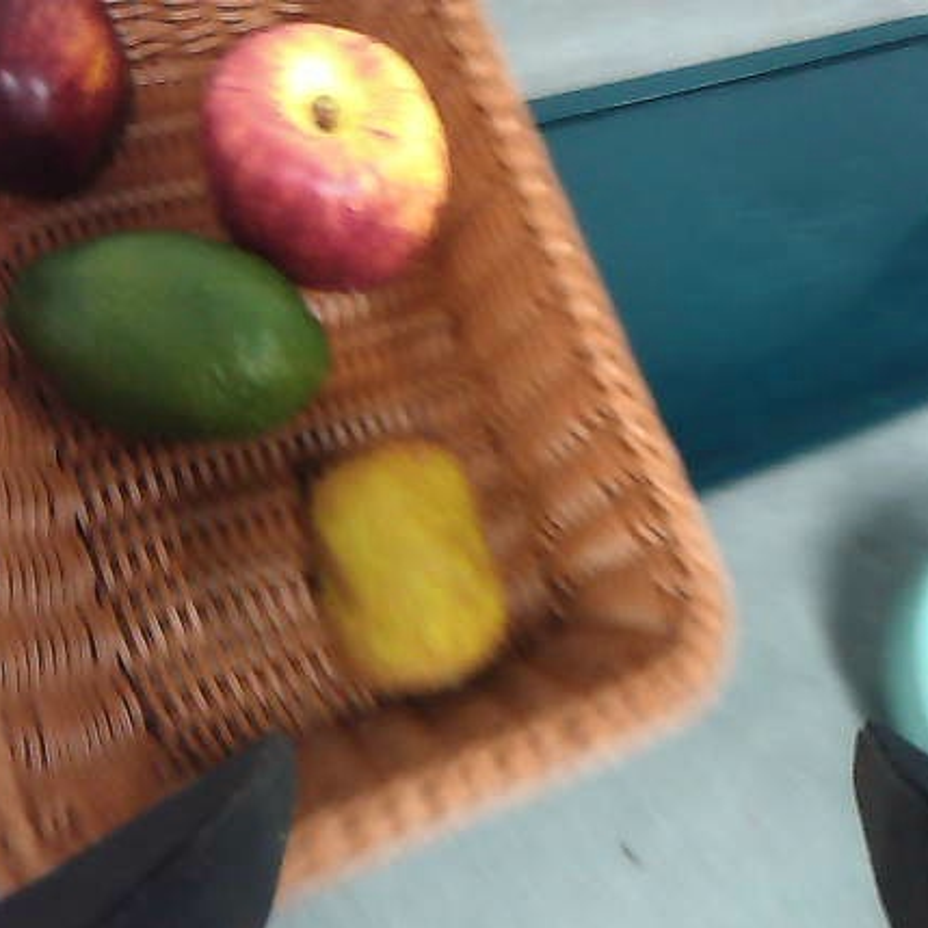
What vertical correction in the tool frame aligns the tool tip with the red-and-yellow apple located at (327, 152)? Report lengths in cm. Up: 7.1 cm.
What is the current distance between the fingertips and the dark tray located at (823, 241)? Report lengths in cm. 32.1 cm.
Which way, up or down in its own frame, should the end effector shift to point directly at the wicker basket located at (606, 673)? Down.
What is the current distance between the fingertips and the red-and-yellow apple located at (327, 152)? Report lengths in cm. 20.6 cm.
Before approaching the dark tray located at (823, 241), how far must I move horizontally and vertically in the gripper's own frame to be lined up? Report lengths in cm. Right: 9.7 cm, then up: 3.8 cm.
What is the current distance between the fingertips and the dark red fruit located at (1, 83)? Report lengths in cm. 25.4 cm.
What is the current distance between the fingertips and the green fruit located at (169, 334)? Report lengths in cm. 19.5 cm.
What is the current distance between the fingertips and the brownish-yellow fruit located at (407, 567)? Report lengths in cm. 15.8 cm.
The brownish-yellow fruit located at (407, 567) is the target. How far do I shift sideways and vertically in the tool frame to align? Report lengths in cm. Left: 4.9 cm, then down: 3.7 cm.
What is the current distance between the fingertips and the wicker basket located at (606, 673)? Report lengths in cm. 15.3 cm.
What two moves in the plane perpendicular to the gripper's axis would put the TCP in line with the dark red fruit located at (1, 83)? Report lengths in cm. Left: 15.5 cm, then up: 8.8 cm.
